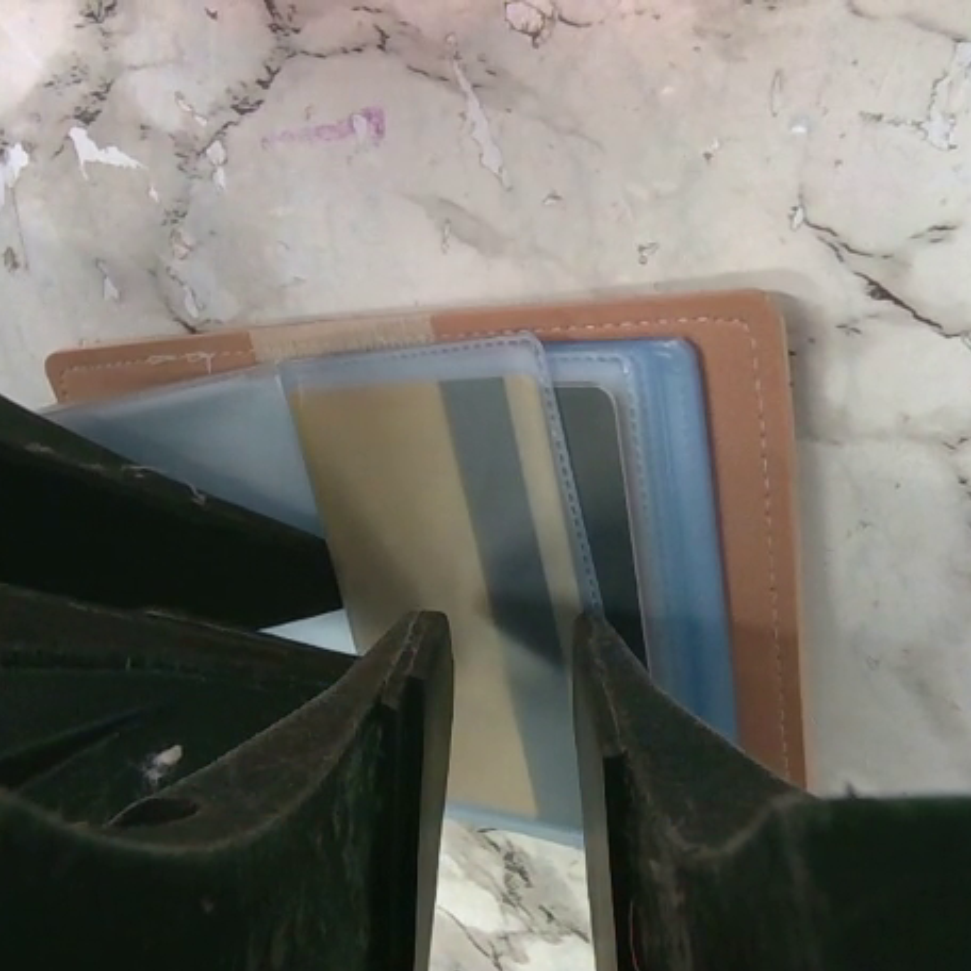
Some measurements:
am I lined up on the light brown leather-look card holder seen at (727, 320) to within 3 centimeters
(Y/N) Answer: N
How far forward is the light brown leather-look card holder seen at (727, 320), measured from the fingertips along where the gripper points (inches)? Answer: 0.9 inches
